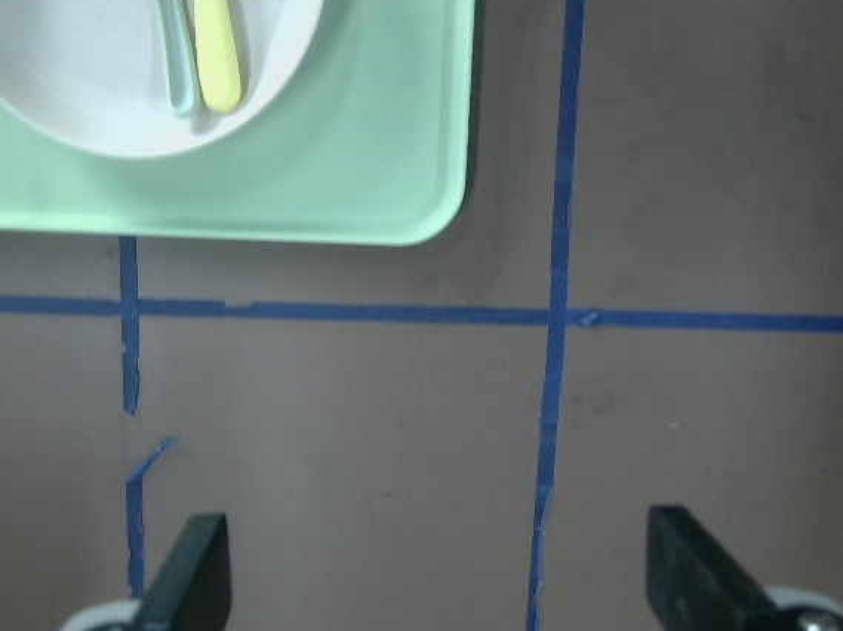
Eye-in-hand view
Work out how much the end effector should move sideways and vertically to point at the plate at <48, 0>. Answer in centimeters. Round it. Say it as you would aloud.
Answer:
left: nineteen centimetres, up: eighteen centimetres
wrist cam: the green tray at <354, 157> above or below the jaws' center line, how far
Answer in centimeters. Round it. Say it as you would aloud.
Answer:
up: ten centimetres
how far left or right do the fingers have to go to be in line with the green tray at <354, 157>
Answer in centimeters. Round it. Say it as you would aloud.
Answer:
left: three centimetres
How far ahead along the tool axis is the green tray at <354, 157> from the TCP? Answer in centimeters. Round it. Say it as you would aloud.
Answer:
twenty-three centimetres
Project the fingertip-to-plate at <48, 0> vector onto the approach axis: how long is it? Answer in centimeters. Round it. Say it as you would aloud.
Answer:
twenty-two centimetres
